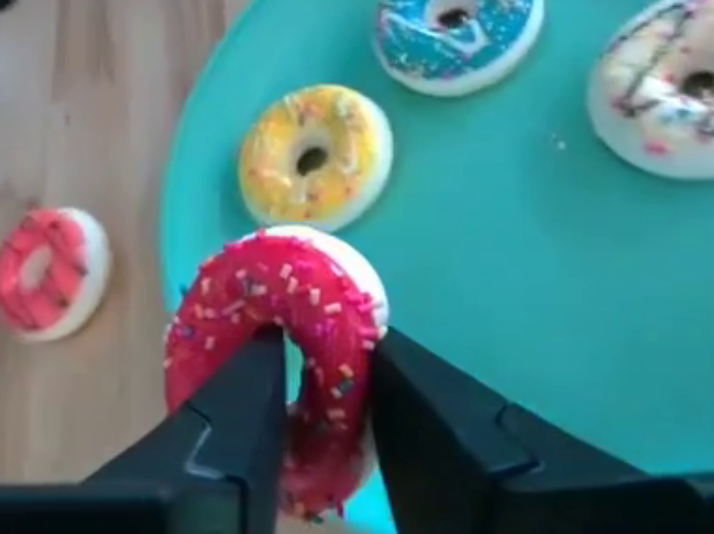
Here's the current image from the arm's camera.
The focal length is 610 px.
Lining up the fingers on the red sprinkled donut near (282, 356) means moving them 10 millimeters left and 10 millimeters up.
